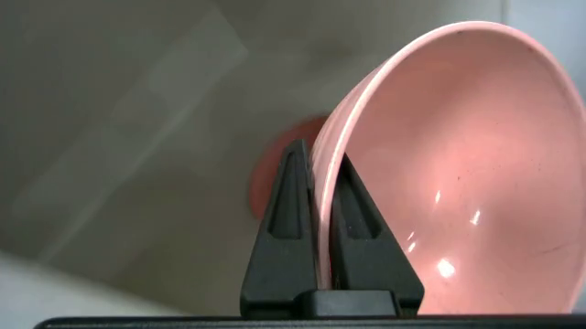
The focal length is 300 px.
Operator: distance from the point at column 546, row 190 to the point at column 177, row 261? Answer in millimeters. Answer in JSON.
Robot: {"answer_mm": 394}
Operator: Tell me which of the point at column 199, row 291 and the point at column 545, row 240 is more distant from the lens. Answer in JSON.
Robot: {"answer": "point at column 199, row 291"}
Operator: Depth of the point at column 436, row 181 from the viewer? Answer in millimeters. Answer in JSON.
Robot: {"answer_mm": 179}
Operator: How far off is the point at column 177, row 261 from whoever took this picture? Answer in millimeters. Answer in JSON.
Robot: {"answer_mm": 404}
Operator: Of the point at column 236, row 176 and the point at column 546, row 190, which sits deeper in the scene? Answer in JSON.
Robot: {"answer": "point at column 236, row 176"}
Operator: How far back from the lens is the point at column 476, row 72? Answer in millimeters. Answer in JSON.
Robot: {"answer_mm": 139}
Operator: I need the actual distance from the point at column 236, row 176 to the point at column 199, row 291, not the on-screen one. Answer in millimeters. Answer in JSON.
Robot: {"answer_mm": 161}
